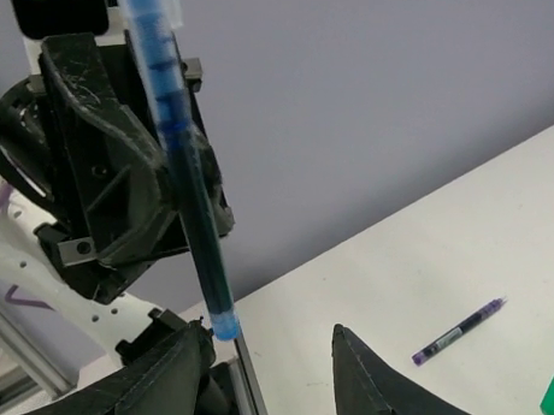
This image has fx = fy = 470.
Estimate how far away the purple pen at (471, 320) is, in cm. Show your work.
True size ≈ 11.7 cm
Opposite edges: (414, 361), (503, 299)
Apparent size = sqrt((503 - 414)^2 + (361 - 299)^2) = 108 px
Depth = focal length * true size / apparent size = 470 * 11.7 / 108 = 50.9 cm
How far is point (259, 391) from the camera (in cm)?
56.2
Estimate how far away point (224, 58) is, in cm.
65.6
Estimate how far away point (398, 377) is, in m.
0.101
